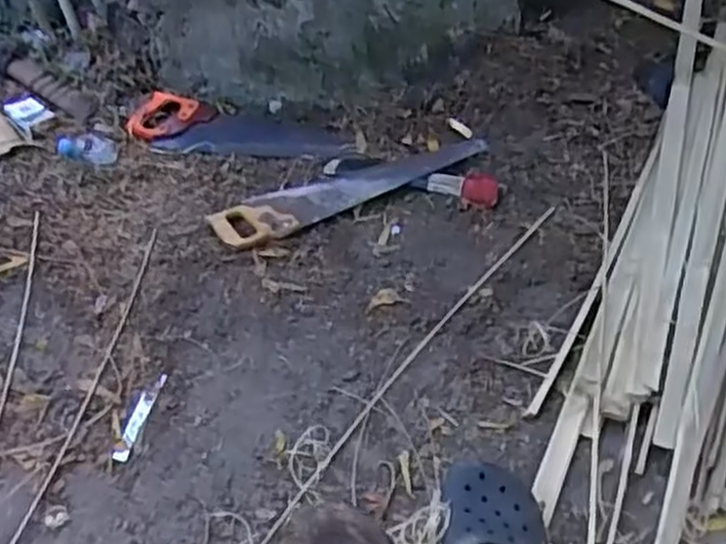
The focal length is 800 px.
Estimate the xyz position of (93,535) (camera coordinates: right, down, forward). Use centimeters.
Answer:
(-35.2, 34.5, 104.7)

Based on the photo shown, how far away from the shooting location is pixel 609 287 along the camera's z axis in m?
1.247

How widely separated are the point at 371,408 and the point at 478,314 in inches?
9.59

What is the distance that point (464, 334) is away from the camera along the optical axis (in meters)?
1.243

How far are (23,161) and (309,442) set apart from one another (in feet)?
2.795

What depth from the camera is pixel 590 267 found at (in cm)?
129.7

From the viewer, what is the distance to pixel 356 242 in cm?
141.2

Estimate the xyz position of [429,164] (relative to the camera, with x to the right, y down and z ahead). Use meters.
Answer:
(0.124, -0.202, 1.500)

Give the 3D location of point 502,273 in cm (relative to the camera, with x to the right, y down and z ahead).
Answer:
(23.4, 0.2, 133.5)

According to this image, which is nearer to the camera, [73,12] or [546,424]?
[546,424]

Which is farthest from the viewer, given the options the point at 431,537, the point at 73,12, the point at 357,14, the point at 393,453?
the point at 73,12

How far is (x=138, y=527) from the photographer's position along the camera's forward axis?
1.050 m

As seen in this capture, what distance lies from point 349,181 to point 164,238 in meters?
0.350

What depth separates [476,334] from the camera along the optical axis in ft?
4.074

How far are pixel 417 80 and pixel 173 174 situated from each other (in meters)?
0.533

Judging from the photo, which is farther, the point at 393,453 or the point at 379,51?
the point at 379,51

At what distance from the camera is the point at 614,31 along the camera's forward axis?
65.31 inches

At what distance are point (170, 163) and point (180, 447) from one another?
653mm

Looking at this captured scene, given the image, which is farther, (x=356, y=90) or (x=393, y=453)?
(x=356, y=90)

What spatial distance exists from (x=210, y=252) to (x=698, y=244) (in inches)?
31.93

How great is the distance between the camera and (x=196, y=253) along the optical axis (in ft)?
4.615

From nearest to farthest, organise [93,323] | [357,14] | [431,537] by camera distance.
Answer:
1. [431,537]
2. [93,323]
3. [357,14]

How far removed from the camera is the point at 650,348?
1.138m
